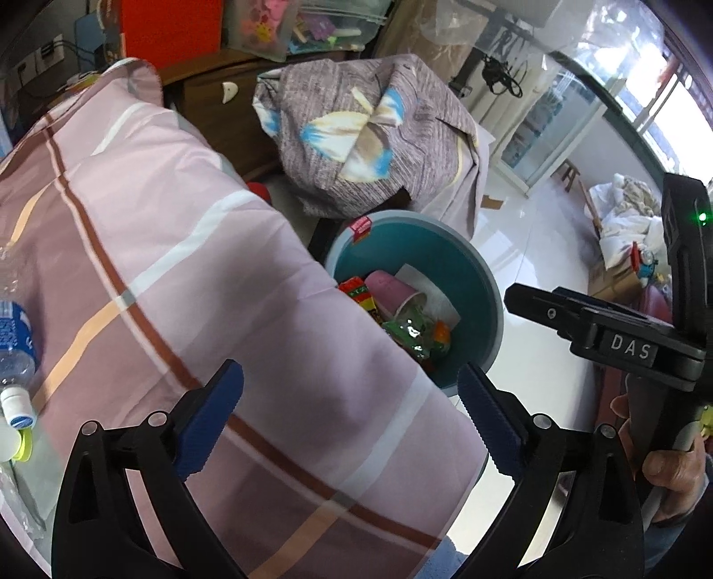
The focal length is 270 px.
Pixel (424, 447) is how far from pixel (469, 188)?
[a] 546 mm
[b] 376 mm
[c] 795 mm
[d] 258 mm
[a]
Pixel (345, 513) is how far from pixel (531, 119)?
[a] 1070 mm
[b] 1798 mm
[b]
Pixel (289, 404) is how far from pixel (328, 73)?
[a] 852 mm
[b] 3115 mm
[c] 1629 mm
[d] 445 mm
[d]
